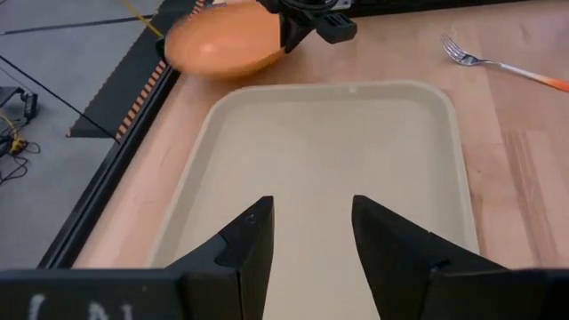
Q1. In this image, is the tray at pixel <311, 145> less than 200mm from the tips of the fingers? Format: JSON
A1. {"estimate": false}

